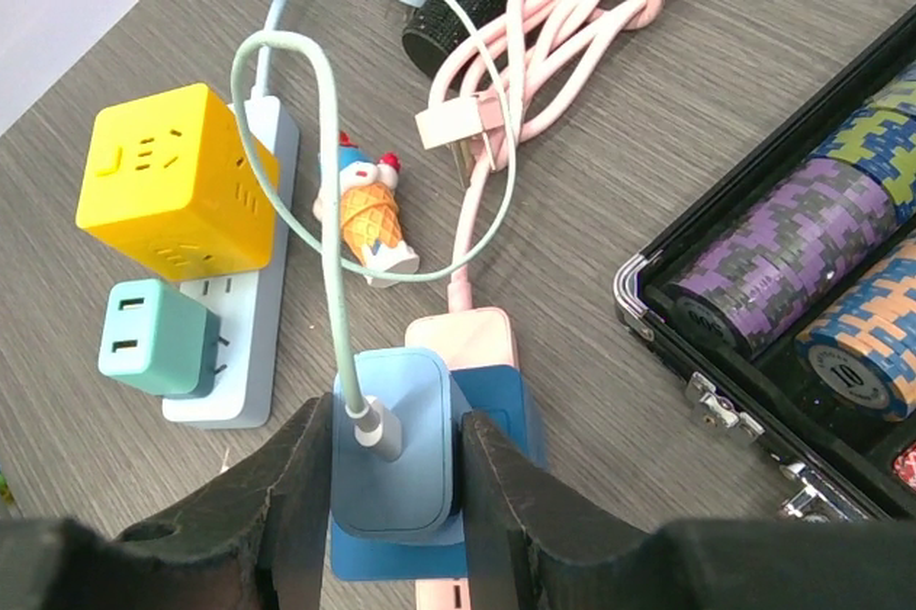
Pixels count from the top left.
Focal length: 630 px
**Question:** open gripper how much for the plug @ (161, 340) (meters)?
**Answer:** About 0.048 m.

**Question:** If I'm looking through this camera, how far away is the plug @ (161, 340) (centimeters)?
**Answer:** About 24.9 cm.

